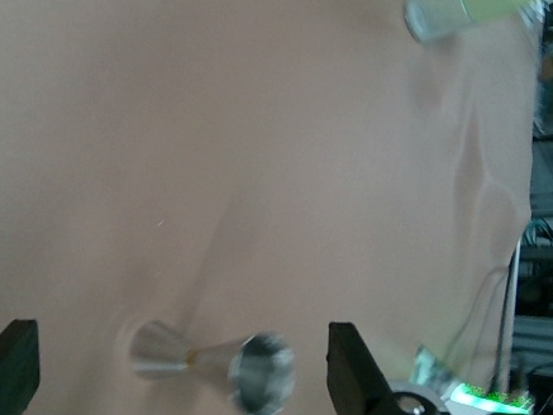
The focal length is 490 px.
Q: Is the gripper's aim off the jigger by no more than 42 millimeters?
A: no
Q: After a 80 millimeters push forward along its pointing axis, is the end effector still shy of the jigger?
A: yes
